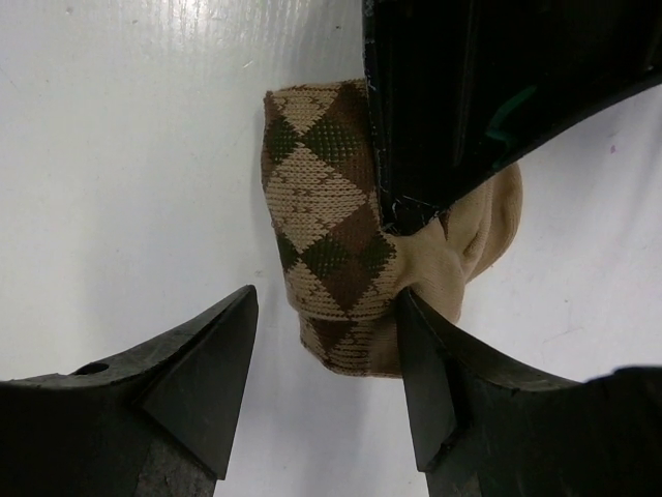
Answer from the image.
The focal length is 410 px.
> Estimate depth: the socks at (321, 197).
12.7 cm
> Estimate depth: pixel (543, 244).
18.8 cm
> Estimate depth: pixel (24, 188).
15.6 cm
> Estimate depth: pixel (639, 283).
20.0 cm
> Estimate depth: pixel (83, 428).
5.3 cm
